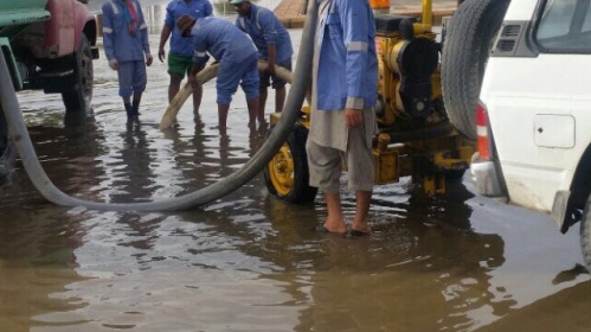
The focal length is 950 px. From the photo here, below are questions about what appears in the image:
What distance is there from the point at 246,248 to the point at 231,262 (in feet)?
0.98

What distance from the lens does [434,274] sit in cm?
524

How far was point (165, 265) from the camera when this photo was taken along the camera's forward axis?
5.51 meters

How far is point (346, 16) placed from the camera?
5.70 metres

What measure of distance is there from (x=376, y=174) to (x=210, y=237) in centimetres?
117

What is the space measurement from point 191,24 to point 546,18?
6.00 metres

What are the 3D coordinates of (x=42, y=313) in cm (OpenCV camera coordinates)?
(-125, 73, 472)

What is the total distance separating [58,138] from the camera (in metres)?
10.3

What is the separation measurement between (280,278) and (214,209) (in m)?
1.70

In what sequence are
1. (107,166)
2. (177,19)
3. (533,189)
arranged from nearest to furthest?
(533,189) < (107,166) < (177,19)

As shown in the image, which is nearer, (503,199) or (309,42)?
(503,199)

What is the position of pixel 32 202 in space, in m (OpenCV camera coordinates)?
(-1.99, 0.27, 7.17)

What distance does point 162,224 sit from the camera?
252 inches

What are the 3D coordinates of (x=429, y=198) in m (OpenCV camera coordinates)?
(0.97, 0.23, 6.95)

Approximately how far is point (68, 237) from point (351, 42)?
7.26 feet

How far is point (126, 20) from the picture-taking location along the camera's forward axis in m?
11.0

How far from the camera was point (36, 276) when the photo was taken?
17.4 ft

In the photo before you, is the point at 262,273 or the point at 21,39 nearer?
the point at 262,273

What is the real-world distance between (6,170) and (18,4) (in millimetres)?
1921

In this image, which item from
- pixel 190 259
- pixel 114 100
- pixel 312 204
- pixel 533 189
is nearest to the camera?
pixel 533 189

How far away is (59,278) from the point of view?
5.29 meters

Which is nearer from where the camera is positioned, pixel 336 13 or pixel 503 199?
pixel 503 199

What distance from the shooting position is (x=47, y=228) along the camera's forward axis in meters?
6.37
